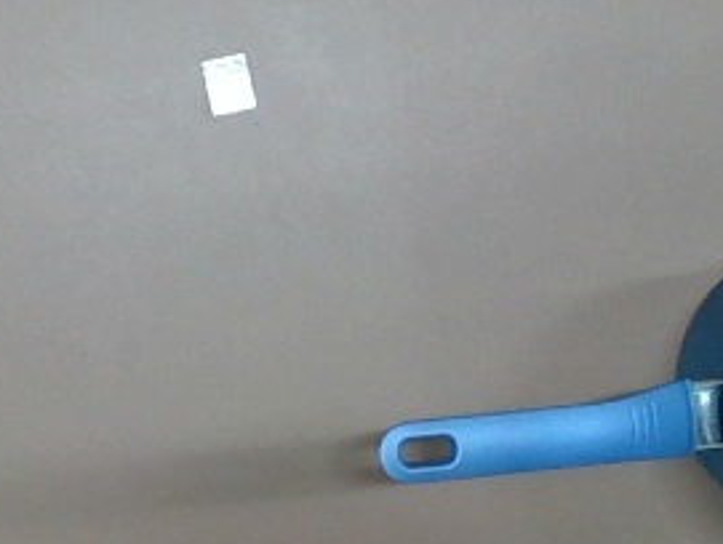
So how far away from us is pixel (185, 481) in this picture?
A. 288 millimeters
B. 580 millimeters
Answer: B. 580 millimeters
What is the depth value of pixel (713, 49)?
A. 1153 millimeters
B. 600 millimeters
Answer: B. 600 millimeters
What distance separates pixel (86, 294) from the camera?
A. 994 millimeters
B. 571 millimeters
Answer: B. 571 millimeters
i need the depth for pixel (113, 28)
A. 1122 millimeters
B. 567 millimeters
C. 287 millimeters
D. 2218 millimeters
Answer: B. 567 millimeters
